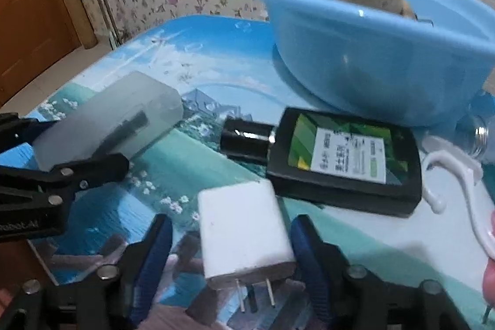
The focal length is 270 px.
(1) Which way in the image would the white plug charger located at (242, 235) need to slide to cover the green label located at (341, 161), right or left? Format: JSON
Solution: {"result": "right"}
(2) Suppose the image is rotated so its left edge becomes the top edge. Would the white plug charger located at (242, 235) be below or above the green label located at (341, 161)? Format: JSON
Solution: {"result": "above"}
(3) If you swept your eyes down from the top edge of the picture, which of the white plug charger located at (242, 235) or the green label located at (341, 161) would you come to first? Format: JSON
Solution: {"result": "the green label"}
